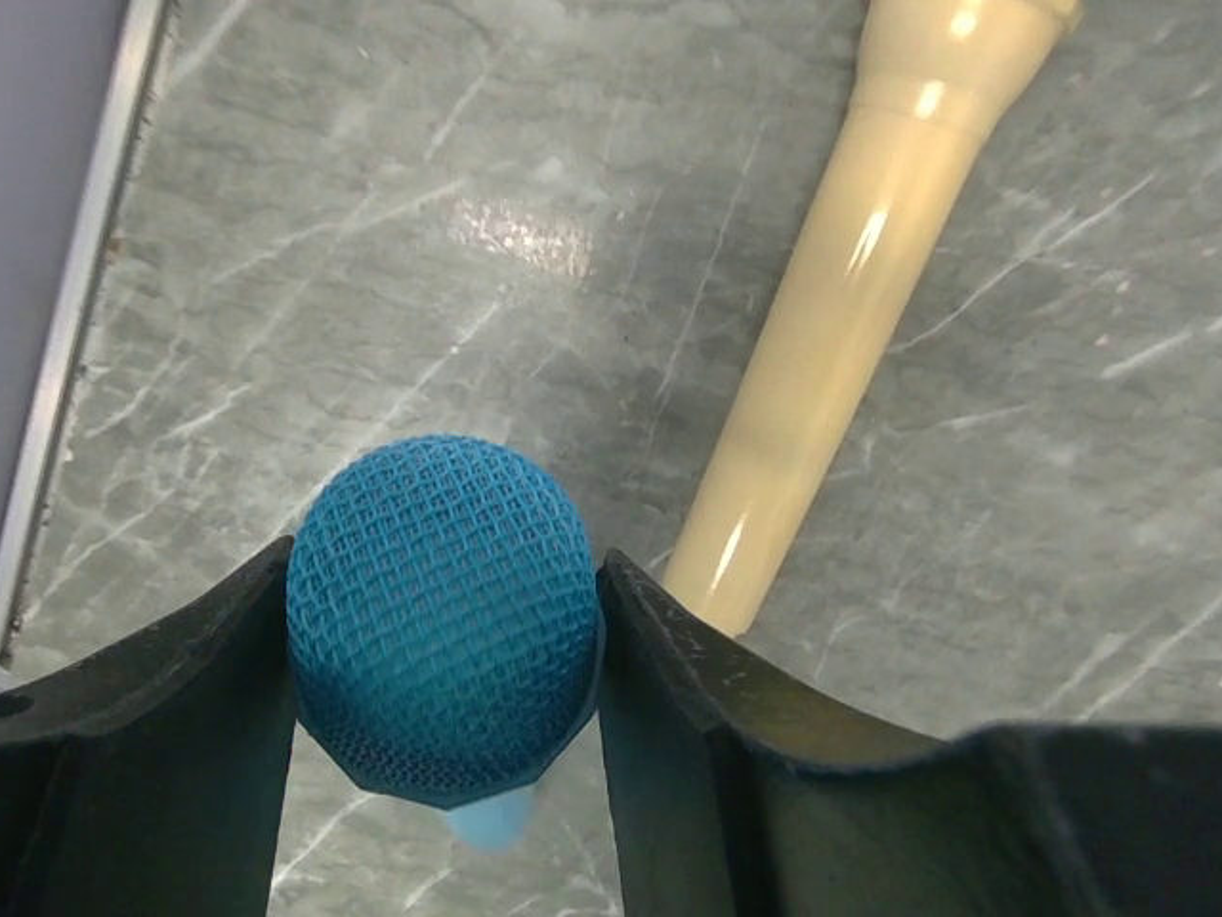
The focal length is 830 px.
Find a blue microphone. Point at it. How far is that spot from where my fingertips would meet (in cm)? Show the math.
Where the fingertips would meet: pixel (456, 560), depth ≈ 14.9 cm
Blue microphone: pixel (443, 616), depth ≈ 11.9 cm
Ahead = object depth − fingertip depth = 11.9 − 14.9 = -3.0 cm
Right of the fingertips ≈ -0.1 cm
Down from the fingertips ≈ 0.5 cm
Total distance = √(ahead² + right² + down²) = √((-3.0)² + (-0.1)² + 0.5²) = 3.0 cm
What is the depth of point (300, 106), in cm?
26.6
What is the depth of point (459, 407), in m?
0.28
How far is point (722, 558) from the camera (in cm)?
24.6
